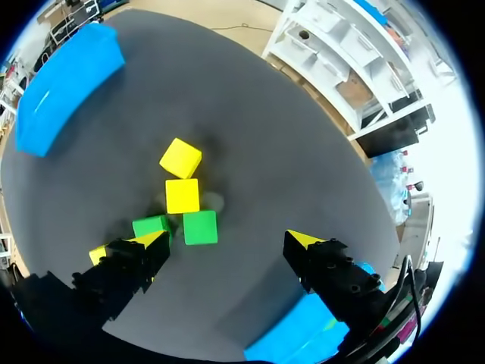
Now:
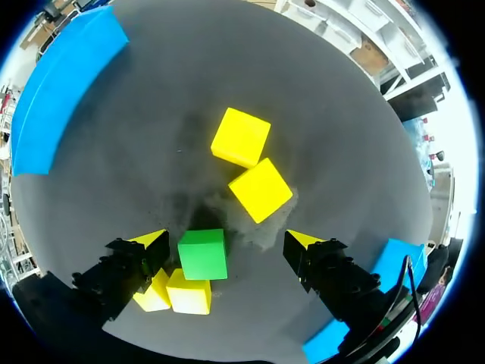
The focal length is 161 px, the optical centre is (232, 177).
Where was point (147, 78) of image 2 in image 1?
[132, 101]
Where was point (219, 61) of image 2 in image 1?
[183, 96]
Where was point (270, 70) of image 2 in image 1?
[220, 106]
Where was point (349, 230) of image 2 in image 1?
[273, 240]
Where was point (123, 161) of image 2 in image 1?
[105, 160]
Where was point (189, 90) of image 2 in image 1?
[158, 117]
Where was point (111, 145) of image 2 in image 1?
[99, 147]
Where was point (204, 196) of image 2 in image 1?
[154, 193]
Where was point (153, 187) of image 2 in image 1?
[122, 182]
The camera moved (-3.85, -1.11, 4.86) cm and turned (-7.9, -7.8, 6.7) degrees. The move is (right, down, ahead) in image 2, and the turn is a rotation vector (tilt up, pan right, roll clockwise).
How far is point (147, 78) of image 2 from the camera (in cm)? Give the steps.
Same point in image 1: (132, 101)
Lens distortion: too large to triangulate
Estimated depth ≈ 11.7 cm
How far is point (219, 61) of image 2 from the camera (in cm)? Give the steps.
Same point in image 1: (183, 96)
Lens distortion: too large to triangulate
Estimated depth ≈ 12.1 cm
